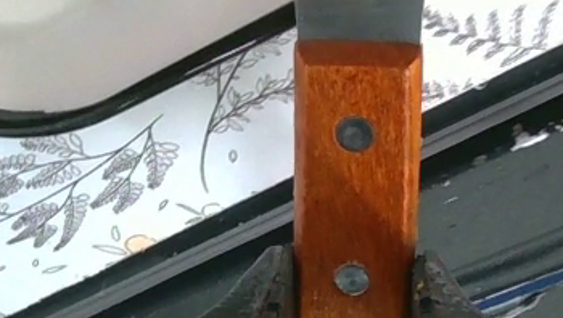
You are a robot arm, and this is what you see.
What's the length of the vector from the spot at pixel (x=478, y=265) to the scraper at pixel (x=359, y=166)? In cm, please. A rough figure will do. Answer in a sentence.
The spot at pixel (x=478, y=265) and the scraper at pixel (x=359, y=166) sit about 12cm from each other.
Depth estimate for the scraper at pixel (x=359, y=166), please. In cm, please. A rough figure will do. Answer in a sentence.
The range from the camera to the scraper at pixel (x=359, y=166) is 12cm.
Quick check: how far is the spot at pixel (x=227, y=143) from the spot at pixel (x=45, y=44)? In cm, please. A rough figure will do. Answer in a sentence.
The vector from the spot at pixel (x=227, y=143) to the spot at pixel (x=45, y=44) has a length of 5cm.
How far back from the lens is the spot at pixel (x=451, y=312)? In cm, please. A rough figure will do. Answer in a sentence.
In this image, the depth of the spot at pixel (x=451, y=312) is roughly 10cm.
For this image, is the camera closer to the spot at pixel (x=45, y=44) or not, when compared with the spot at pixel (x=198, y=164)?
Yes
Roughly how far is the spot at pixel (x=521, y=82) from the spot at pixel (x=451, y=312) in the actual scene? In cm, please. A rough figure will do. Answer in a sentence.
The spot at pixel (x=521, y=82) and the spot at pixel (x=451, y=312) are 10cm apart.
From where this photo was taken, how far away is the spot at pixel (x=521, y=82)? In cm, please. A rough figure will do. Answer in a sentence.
In this image, the depth of the spot at pixel (x=521, y=82) is roughly 18cm.
